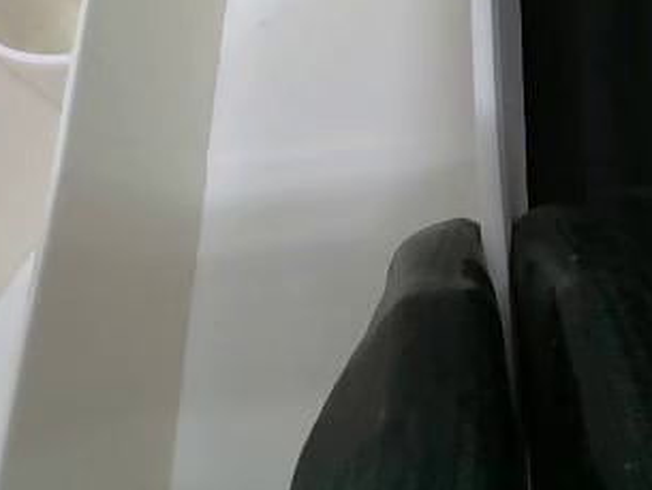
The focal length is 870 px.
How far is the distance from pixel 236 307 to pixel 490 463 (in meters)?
0.085

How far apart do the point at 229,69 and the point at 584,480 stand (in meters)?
0.117

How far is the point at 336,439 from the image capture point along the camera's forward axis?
0.221ft

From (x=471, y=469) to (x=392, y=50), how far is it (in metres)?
0.095

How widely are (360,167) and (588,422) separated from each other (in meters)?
0.079

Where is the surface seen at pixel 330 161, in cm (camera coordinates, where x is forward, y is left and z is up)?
(14.1, -0.1, 1.4)

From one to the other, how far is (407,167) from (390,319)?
6.2 cm

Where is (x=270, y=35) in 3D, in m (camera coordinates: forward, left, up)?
(0.160, 0.010, 0.039)

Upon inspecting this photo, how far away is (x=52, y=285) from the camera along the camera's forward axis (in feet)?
0.394

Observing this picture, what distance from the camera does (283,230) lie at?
0.467 ft

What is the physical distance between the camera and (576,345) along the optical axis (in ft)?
0.218

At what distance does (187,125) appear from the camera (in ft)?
0.502

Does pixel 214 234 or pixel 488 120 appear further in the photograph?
pixel 214 234

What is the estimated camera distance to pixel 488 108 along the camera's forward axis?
93 mm

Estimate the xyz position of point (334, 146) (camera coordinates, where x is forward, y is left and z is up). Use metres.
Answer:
(0.141, -0.002, 0.016)

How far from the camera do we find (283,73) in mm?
153

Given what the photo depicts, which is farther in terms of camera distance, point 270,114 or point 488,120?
point 270,114

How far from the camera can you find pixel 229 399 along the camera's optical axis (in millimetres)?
134

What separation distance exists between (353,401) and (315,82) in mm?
89

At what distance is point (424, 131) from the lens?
0.437ft
